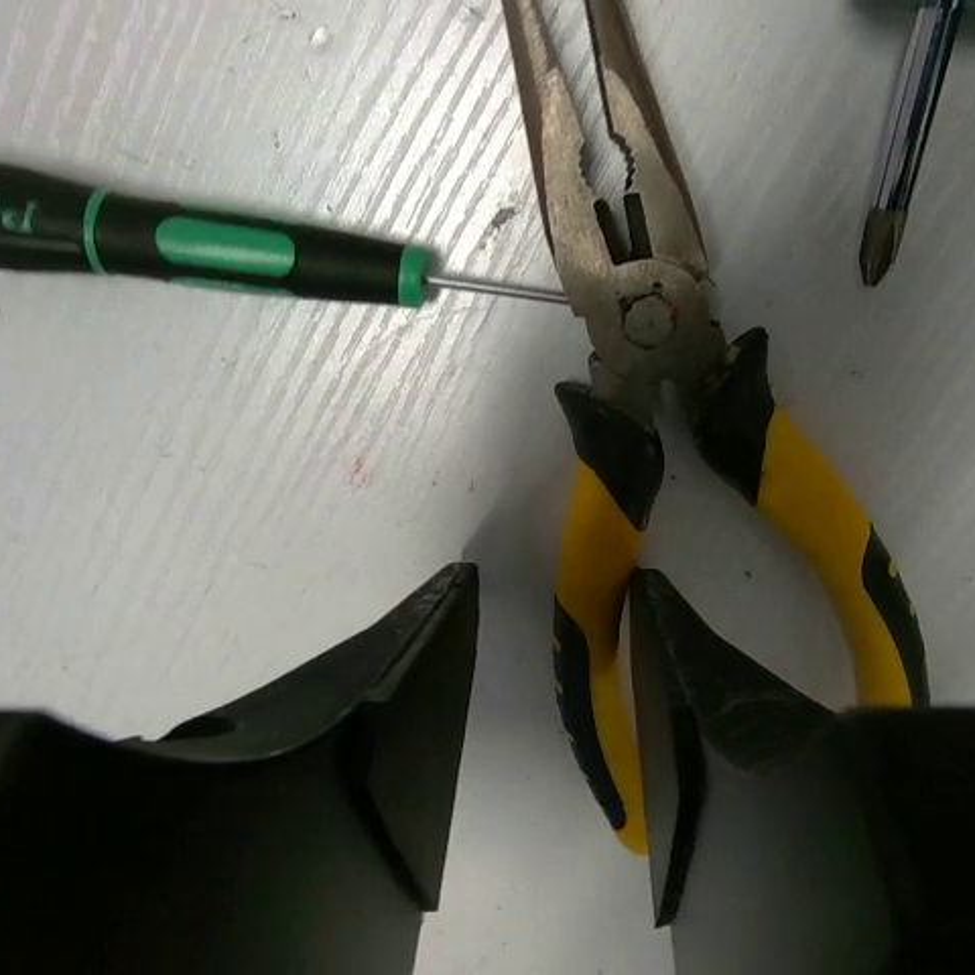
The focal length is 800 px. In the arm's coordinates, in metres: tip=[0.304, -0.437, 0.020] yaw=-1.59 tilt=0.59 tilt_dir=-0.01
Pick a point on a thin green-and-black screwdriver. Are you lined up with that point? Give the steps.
Thin green-and-black screwdriver: pixel (15, 218)
Where the gripper would land: (551, 584)
Gap right in the image: about -0.082 m
Gap up in the image: about 0.064 m
Image right, in the arm's axes = (cos(yaw), sin(yaw)) = (cos(-1.59), sin(-1.59)) = (-0.019, -1.000)
Image up, in the arm's axes = (-sin(yaw), cos(yaw)) = (1.000, -0.019)
Move = gap right * image right + gap up * image up = -0.082 * (-0.019, -1.000) + 0.064 * (1.000, -0.019) = (0.066, 0.081) m
New position = tip + move = (0.304, -0.437) + (0.066, 0.081) = (0.370, -0.356) m
Length of the move = sqrt(0.066^2 + 0.081^2) = 0.104 m
Lined up (within 0.02 m)? 0.104 >= 0.02, so no
